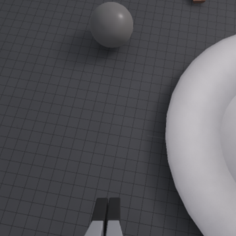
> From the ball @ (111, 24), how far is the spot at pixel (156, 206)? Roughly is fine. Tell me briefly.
Straight line: 164 mm.
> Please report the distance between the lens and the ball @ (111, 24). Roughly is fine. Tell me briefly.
The depth is 243 mm.
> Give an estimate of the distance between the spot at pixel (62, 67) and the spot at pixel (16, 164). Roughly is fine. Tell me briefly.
My estimate is 103 mm.
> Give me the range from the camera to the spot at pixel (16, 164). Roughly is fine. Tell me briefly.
It's 237 mm away.
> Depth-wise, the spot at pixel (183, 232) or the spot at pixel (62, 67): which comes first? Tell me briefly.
The spot at pixel (183, 232), I think.
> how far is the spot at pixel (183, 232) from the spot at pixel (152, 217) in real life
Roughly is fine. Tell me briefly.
I get 27 mm.
